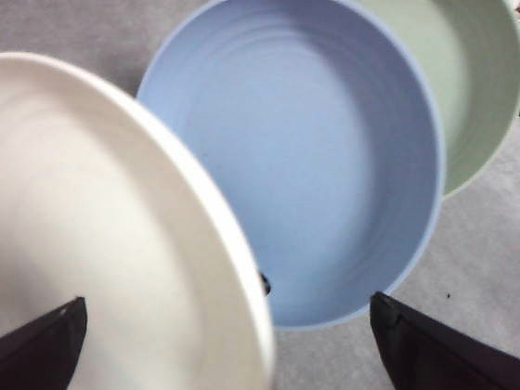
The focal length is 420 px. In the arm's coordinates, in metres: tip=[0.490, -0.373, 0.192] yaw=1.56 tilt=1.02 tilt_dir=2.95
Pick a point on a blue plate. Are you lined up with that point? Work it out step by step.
Blue plate: at (316, 175)
Where the gripper would land if it went straight down: (200, 353)
Gap right in the picture: about 0.071 m
Gap up in the picture: about 0.121 m
Picture right, in the arm's axes = (cos(yaw), sin(yaw)) = (cos(1.56), sin(1.56)) = (0.011, 1.000)
Picture up, in the arm's axes = (-sin(yaw), cos(yaw)) = (-1.000, 0.011)
Move = gap right * picture right + gap up * picture up = 0.071 * (0.011, 1.000) + 0.121 * (-1.000, 0.011) = (-0.120, 0.072) m
New position = tip + move = (0.490, -0.373) + (-0.120, 0.072) = (0.370, -0.301) m
Length of the move = sqrt((-0.120)^2 + 0.072^2) = 0.140 m
Lined up (within 0.02 m)? 0.140 >= 0.02, so no
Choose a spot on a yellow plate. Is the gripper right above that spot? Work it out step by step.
Yellow plate: at (83, 260)
Where the gripper would land if it went straight down: (200, 353)
Gap right in the picture: about -0.051 m
Gap up in the picture: about 0.041 m
Picture right, in the arm's axes = (cos(yaw), sin(yaw)) = (cos(1.56), sin(1.56)) = (0.011, 1.000)
Picture up, in the arm's axes = (-sin(yaw), cos(yaw)) = (-1.000, 0.011)
Move = gap right * picture right + gap up * picture up = -0.051 * (0.011, 1.000) + 0.041 * (-1.000, 0.011) = (-0.042, -0.051) m
New position = tip + move = (0.490, -0.373) + (-0.042, -0.051) = (0.448, -0.424) m
Length of the move = sqrt((-0.042)^2 + (-0.051)^2) = 0.066 m
Lined up (within 0.02 m)? 0.066 >= 0.02, so no
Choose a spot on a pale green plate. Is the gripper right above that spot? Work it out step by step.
Pale green plate: at (474, 84)
Where the gripper would land if it went straight down: (200, 353)
Gap right in the picture: about 0.196 m
Gap up in the picture: about 0.213 m
Picture right, in the arm's axes = (cos(yaw), sin(yaw)) = (cos(1.56), sin(1.56)) = (0.011, 1.000)
Picture up, in the arm's axes = (-sin(yaw), cos(yaw)) = (-1.000, 0.011)
Move = gap right * picture right + gap up * picture up = 0.196 * (0.011, 1.000) + 0.213 * (-1.000, 0.011) = (-0.211, 0.198) m
New position = tip + move = (0.490, -0.373) + (-0.211, 0.198) = (0.279, -0.175) m
Length of the move = sqrt((-0.211)^2 + 0.198^2) = 0.289 m
Lined up (within 0.02 m)? 0.289 >= 0.02, so no
